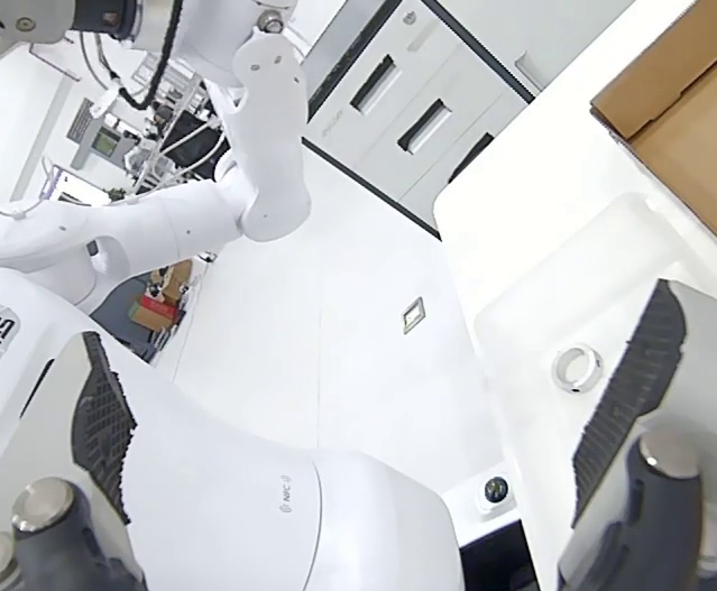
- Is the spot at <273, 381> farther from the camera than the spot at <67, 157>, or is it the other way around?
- the spot at <67, 157>
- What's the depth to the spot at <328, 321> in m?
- It's about 3.07 meters away.
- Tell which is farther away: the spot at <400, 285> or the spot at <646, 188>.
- The spot at <400, 285> lies farther out.
